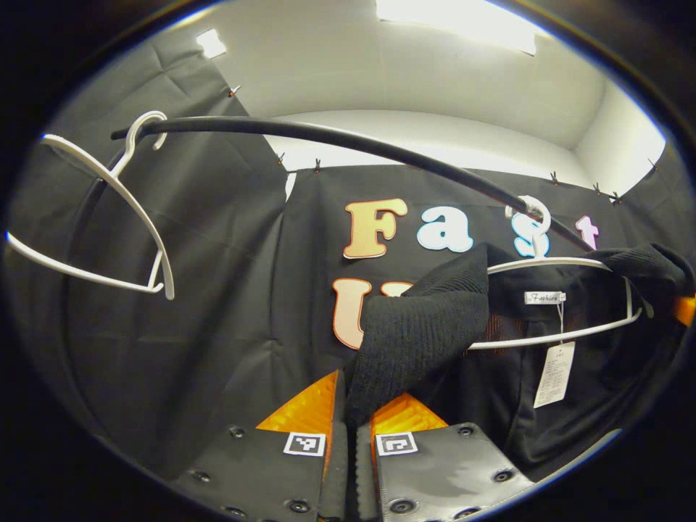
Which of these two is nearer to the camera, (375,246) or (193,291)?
(193,291)

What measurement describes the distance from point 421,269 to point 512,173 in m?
0.866

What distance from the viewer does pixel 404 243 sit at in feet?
2.875

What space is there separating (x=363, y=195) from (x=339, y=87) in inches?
65.45

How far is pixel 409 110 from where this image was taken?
1.896 meters

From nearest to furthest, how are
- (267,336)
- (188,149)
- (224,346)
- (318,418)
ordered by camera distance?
(318,418), (188,149), (224,346), (267,336)

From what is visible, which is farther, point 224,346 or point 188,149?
point 224,346

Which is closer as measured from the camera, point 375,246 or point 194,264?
point 194,264

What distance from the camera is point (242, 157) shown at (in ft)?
2.681

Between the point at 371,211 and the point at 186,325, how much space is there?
86.2cm

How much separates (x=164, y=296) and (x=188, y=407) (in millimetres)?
419

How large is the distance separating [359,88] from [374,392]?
2.493 meters

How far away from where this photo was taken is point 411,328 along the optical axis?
0.347 feet

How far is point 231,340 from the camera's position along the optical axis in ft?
2.377

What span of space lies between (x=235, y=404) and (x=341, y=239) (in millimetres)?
881

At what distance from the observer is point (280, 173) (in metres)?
1.135

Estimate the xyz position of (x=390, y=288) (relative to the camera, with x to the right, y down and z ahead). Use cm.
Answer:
(15.3, 11.4, 81.8)

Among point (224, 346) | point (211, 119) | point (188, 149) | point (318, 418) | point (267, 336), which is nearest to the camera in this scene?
point (318, 418)

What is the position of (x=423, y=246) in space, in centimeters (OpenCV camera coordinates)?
(28.7, -6.4, 84.5)

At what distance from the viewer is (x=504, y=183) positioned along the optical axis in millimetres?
963

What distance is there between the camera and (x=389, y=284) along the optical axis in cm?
82.5

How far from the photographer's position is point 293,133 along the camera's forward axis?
16.3cm

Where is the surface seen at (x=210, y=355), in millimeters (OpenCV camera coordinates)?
(-463, 359, 618)
